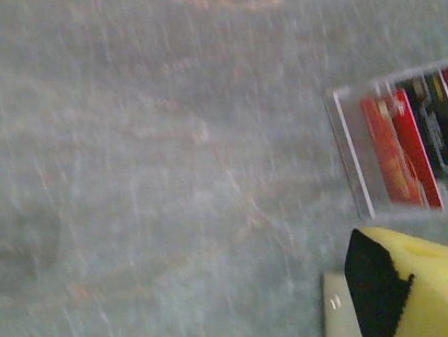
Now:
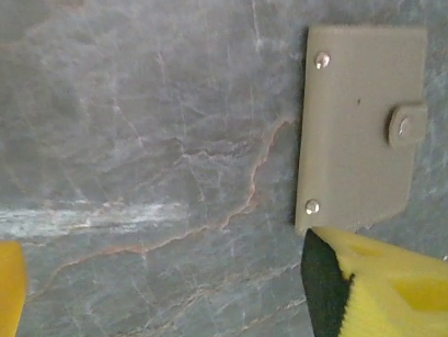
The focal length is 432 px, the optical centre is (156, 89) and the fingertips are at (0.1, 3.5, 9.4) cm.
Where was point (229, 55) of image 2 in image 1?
[272, 295]
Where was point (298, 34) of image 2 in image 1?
[317, 280]
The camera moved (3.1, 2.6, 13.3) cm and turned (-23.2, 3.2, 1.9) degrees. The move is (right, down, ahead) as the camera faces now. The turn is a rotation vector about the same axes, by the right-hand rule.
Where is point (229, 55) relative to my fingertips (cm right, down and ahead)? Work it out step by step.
Same point in image 1: (272, 295)
Lens distortion: small
Without the rotation = (272, 295) rotated by (23.2, -3.2, -1.9) degrees = (240, 102)
Shift in y = 102 - 55 = 47 px
Pixels from centre = 102 - 89 = 13 px
Depth = (focal length * move down - pixels from centre * move ahead) / shift = (432 * 2.6 - 13 * 13.3) / 47 = (1123.2 - 172.9) / 47 = 950.3 / 47 = 20.2 cm
Right of the camera = (x - centre x) * depth / focal length = (229 - 156) * 20.2 / 432 = 3.4 cm
Down from the camera = (y - centre y) * depth / focal length = (55 - 89) * 20.2 / 432 = -1.6 cm
Offset = (right, down, depth) - fingertips = (3.4, -1.6, 20.2) - (0.1, 3.5, 9.4) = (3.3, -5.1, 10.8) cm
Between the fingers? no
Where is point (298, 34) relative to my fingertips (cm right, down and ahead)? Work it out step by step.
Same point in image 1: (317, 280)
Lens distortion: small
Without the rotation = (317, 280) rotated by (23.2, -3.2, -1.9) degrees = (281, 88)
Shift in y = 88 - 34 = 54 px
Pixels from centre = 88 - 89 = -1 px
Depth = (focal length * move down - pixels from centre * move ahead) / shift = (432 * 2.6 - (-1) * 13.3) / 54 = (1123.2 - (-13.3)) / 54 = 1136.5 / 54 = 21.0 cm
Right of the camera = (x - centre x) * depth / focal length = (298 - 156) * 21.0 / 432 = 6.9 cm
Down from the camera = (y - centre y) * depth / focal length = (34 - 89) * 21.0 / 432 = -2.7 cm
Offset = (right, down, depth) - fingertips = (6.9, -2.7, 21.0) - (0.1, 3.5, 9.4) = (6.8, -6.2, 11.6) cm
Between the fingers? no
